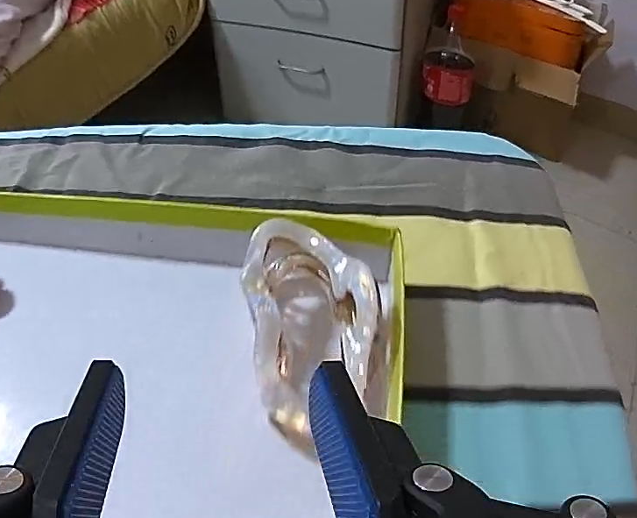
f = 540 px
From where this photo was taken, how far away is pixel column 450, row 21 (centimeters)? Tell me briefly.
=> It's about 99.3 centimeters away.
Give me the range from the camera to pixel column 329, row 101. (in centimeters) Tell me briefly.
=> Looks like 101.6 centimeters.
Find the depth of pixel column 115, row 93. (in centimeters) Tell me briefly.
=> Approximately 84.8 centimeters.
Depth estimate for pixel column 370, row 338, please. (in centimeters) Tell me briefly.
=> It's about 18.4 centimeters away.
